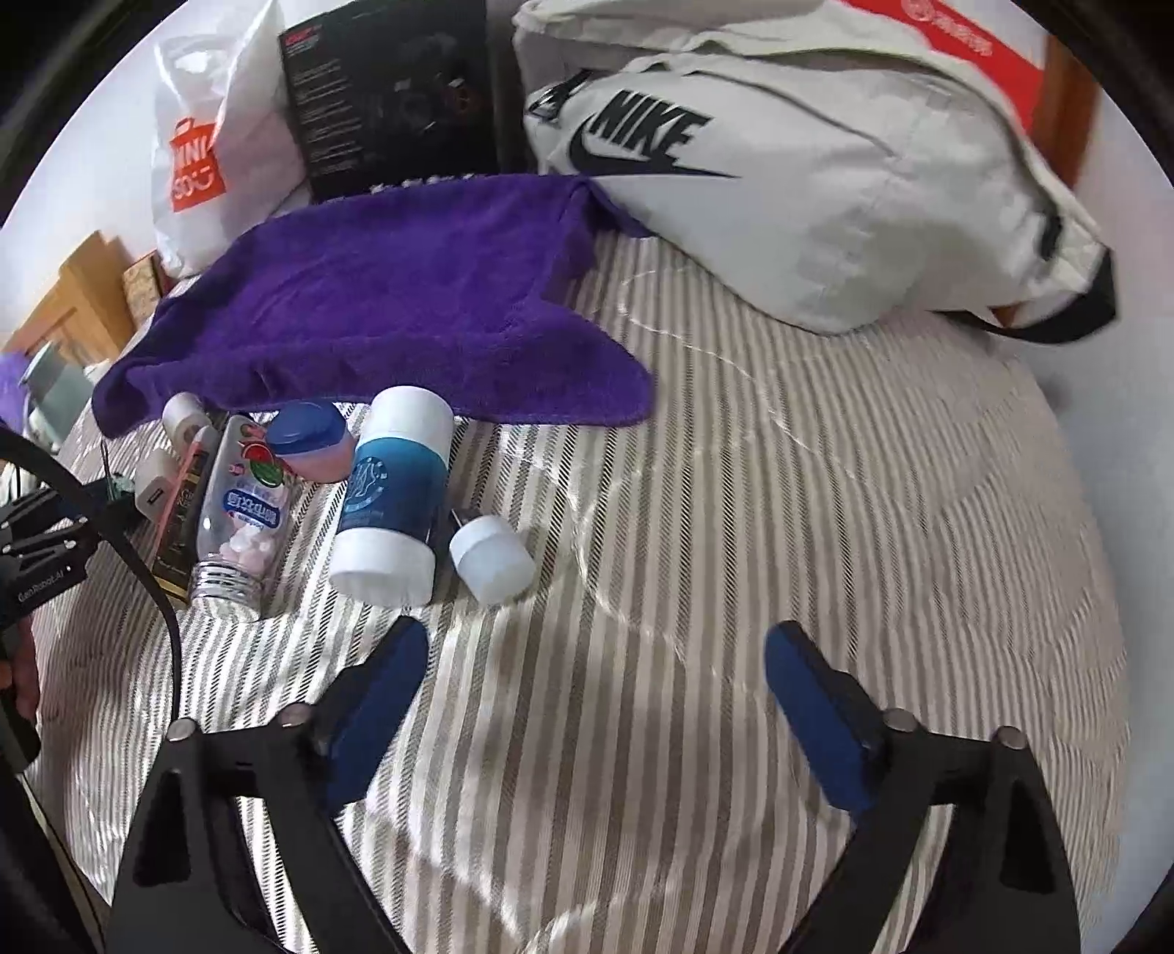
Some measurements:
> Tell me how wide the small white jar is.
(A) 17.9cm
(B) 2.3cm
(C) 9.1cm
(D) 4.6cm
(B) 2.3cm
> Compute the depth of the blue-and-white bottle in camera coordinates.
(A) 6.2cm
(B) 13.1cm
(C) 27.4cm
(B) 13.1cm
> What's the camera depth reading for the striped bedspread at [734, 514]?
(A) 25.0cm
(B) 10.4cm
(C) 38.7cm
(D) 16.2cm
(D) 16.2cm
